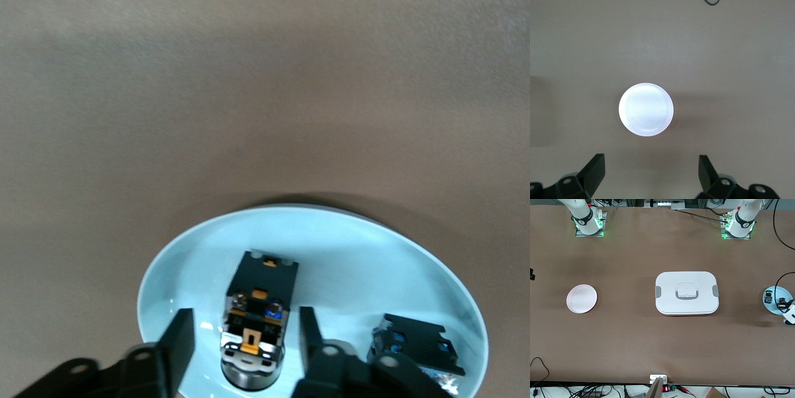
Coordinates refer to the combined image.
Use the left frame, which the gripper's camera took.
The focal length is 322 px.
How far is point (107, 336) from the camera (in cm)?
22.7
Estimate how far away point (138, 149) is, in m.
0.154
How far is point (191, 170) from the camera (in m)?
0.153
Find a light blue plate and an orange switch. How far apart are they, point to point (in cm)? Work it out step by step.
Light blue plate: at (348, 258), depth ≈ 15.4 cm
Orange switch: at (257, 324), depth ≈ 13.8 cm
Gap across the image ≈ 5.0 cm
Depth gap = 15.4 - 13.8 = 1.6 cm
Straight-line distance = √(gap across the image² + depth gap²) = √(5.0² + 1.6²) = 5.2 cm
